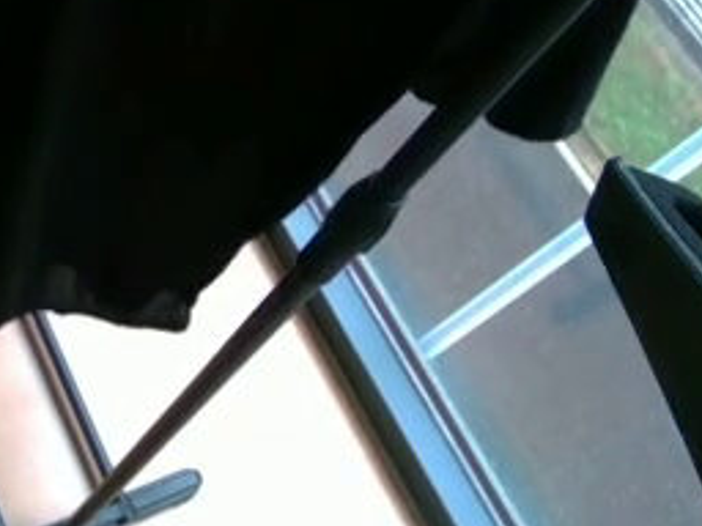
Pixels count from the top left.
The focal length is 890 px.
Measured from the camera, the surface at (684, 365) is 0.17 m away.
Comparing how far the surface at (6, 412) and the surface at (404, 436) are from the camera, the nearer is the surface at (6, 412).
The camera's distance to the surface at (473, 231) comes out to 1.36 m.
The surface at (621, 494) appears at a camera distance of 1.34 m.
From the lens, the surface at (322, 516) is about 1.24 m away.
